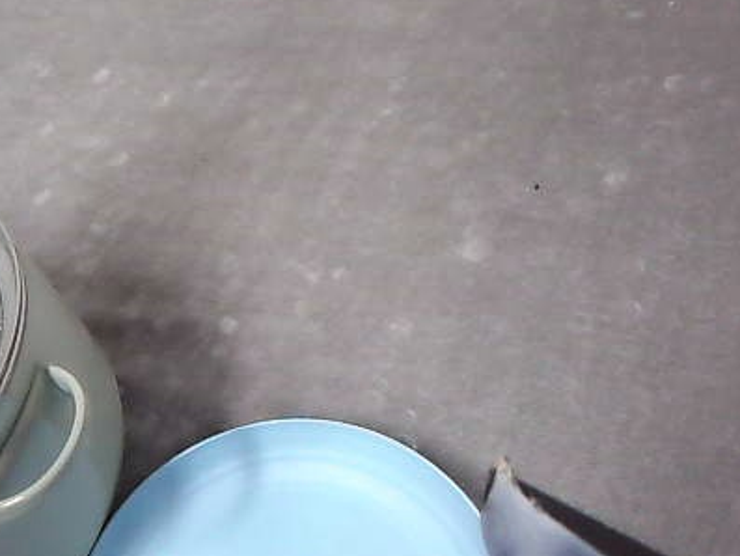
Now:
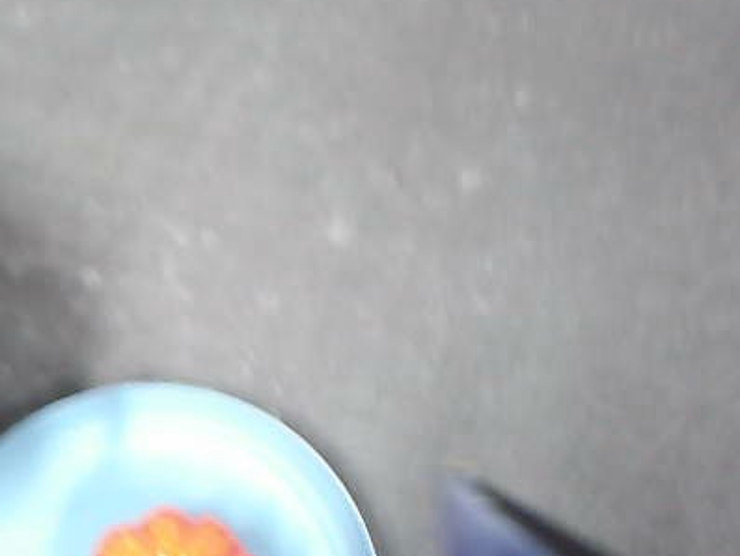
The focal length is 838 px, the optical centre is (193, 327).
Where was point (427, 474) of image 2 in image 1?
[578, 491]
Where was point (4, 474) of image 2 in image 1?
[151, 513]
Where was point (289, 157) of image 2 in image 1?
[418, 184]
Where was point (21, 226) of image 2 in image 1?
[166, 286]
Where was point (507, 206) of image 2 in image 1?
[660, 198]
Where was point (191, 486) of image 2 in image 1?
[326, 515]
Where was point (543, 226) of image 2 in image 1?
[703, 215]
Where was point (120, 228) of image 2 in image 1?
[254, 276]
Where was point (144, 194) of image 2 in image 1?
[276, 241]
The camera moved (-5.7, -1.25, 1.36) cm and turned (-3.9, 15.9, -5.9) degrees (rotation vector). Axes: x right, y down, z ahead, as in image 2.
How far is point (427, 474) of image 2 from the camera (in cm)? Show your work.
Match in image 1: (578, 491)
Lens distortion: small
Corrected for the turn = (578, 491) rotated by (3.9, -15.9, 5.9) degrees = (306, 446)
Parallax in x = 306 - 427 = -121 px
Pixels from centre = 306 - 193 = 113 px
Depth = (focal length * move right - pixels from centre * move ahead) / parallax = (838 * (-5.7) - 113 * 1.36) / (-121) = (-4776.6 - 153.68) / (-121) = -4930.28 / (-121) = 40.7 cm
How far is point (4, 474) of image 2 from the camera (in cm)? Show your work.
Match in image 1: (151, 513)
Lens distortion: small
Corrected for the turn = (151, 513) rotated by (3.9, -15.9, 5.9) degrees = (-107, 445)
Parallax in x = -107 - 4 = -111 px
Pixels from centre = -107 - 193 = -300 px
Depth = (focal length * move right - pixels from centre * move ahead) / parallax = (838 * (-5.7) - (-300) * 1.36) / (-111) = (-4776.6 - (-408)) / (-111) = -4368.6 / (-111) = 39.4 cm
